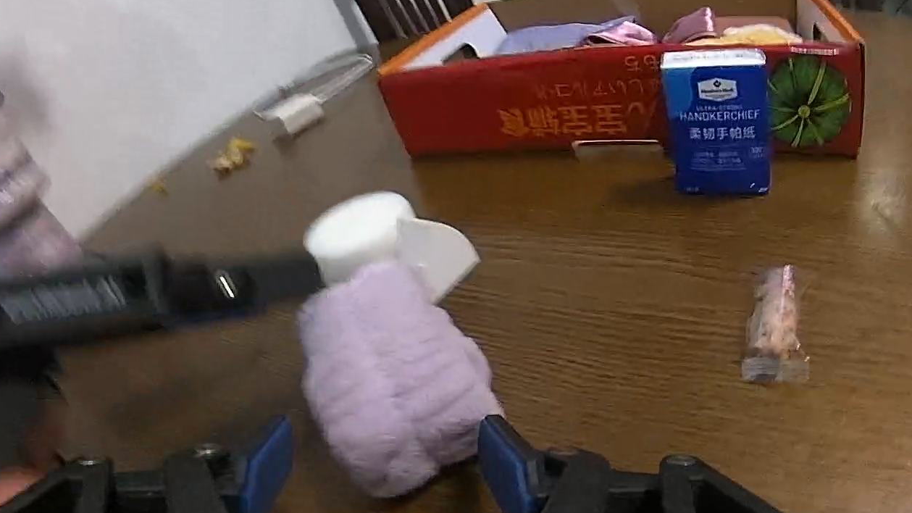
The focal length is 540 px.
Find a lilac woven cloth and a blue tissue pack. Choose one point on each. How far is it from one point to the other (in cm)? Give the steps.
Lilac woven cloth: at (398, 392), depth: about 15.6 cm
Blue tissue pack: at (716, 91), depth: about 20.3 cm
Difference in the image plane: about 19.5 cm
Depth difference = 20.3 - 15.6 = 4.7 cm
Total distance = sqrt(difference in the image plane^2 + depth difference^2) = sqrt(19.5^2 + 4.7^2) = 20.1 cm
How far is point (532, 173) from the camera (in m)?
0.321
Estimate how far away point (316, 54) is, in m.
0.909
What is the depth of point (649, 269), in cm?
22.1
